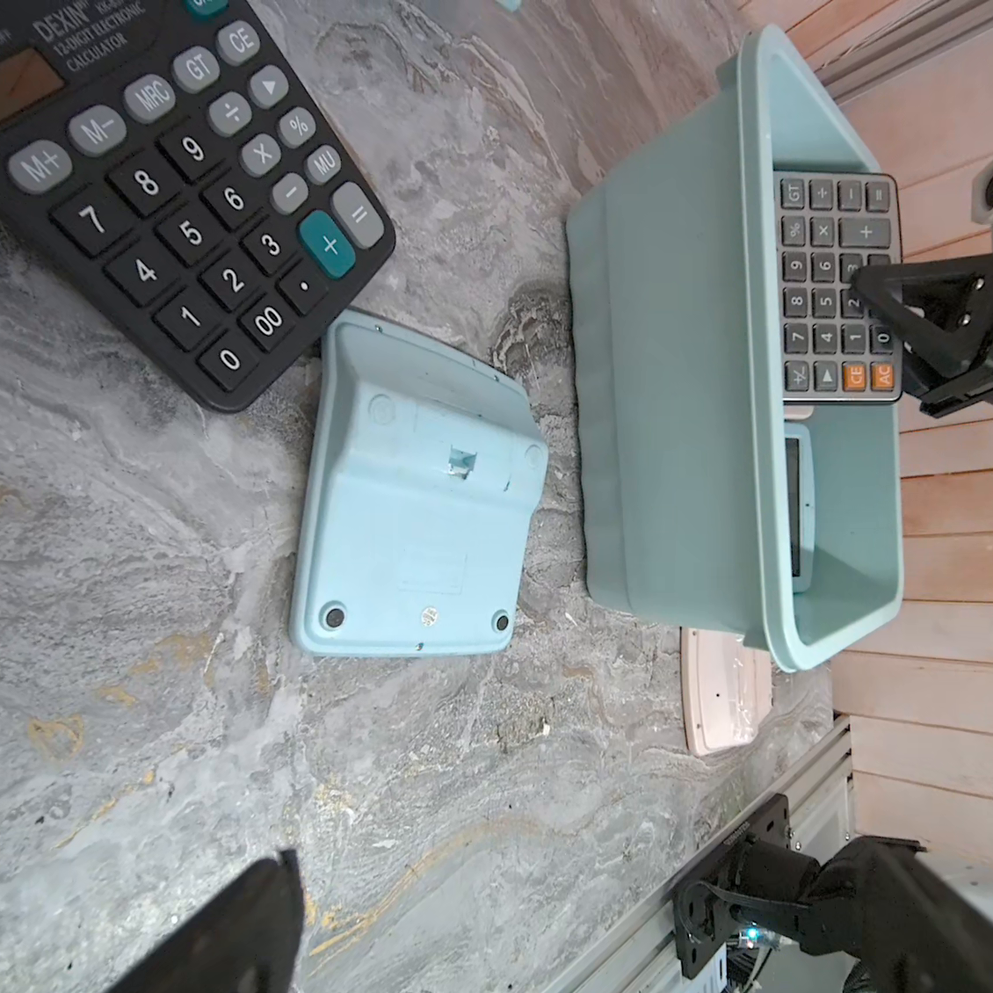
[request] If every pixel's y were replaced by height minus y, which side would the black calculator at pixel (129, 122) land on, left or right?
[reply] Left
[request] Seen from the wrist camera, should the robot steer its gripper right or left to approach the black calculator?
[reply] Left
[request] Which vertical line of a 3x3 composition grid lies farther from the pale teal storage box at pixel (674, 228): left or right?
[reply] Left
